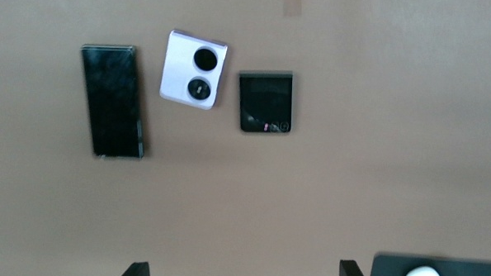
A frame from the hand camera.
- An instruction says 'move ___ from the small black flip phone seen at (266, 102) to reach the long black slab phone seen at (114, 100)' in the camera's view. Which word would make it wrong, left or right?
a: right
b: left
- a
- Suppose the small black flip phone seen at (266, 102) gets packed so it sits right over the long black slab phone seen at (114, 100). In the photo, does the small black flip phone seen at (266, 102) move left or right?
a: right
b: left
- b
